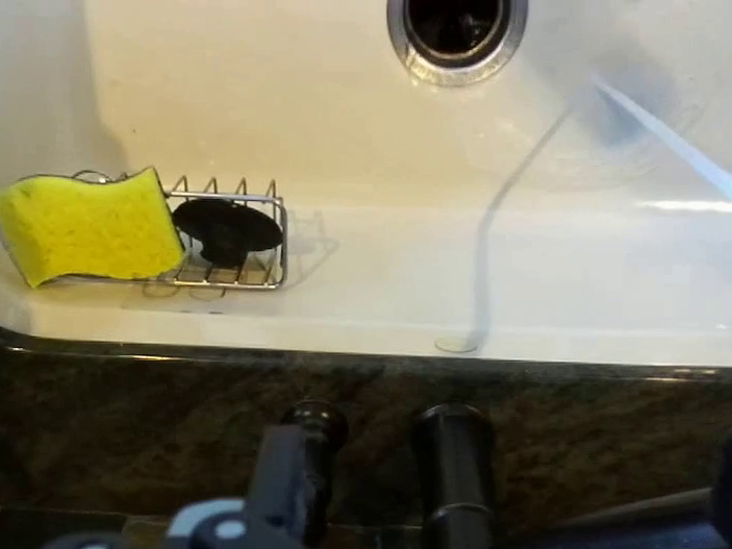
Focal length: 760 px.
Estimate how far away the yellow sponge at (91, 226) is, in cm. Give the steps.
Physical size ≈ 12.0 cm
Endpoints: (1, 234), (171, 220)
Apparent size = sqrt((171 - 1)^2 + (234 - 220)^2) = 171 px
Distance from the camera = focal length * physical size / apparent size = 760 * 12.0 / 171 = 53.3 cm
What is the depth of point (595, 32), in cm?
62.1
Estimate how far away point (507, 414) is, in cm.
54.2
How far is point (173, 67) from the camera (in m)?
0.639
